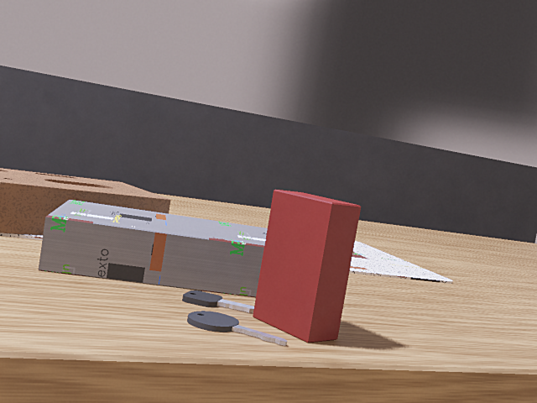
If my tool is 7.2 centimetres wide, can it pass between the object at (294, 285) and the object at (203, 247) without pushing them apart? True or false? false
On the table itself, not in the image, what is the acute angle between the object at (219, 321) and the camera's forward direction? around 74°
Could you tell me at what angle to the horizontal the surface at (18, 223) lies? around 90°
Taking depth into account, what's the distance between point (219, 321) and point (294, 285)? around 4.6 centimetres
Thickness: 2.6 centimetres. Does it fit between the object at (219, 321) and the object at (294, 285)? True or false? false
